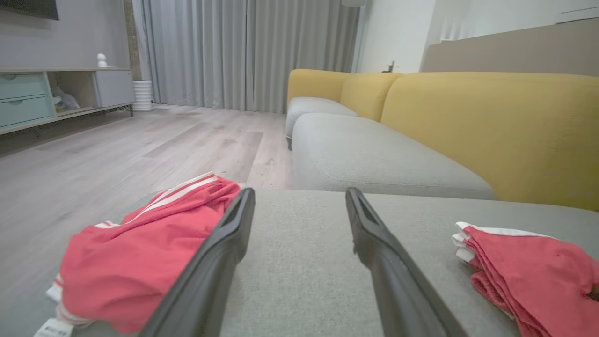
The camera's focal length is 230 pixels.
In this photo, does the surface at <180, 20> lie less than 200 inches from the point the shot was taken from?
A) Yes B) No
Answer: A
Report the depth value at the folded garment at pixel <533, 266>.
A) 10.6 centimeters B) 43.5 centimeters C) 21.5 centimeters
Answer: C
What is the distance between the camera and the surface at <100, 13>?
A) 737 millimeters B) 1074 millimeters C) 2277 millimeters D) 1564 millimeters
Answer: C
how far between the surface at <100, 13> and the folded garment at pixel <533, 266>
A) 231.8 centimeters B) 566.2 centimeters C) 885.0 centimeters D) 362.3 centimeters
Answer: D
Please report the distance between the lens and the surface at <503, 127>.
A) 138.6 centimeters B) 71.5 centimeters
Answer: B
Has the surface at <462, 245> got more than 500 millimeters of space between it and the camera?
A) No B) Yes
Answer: A
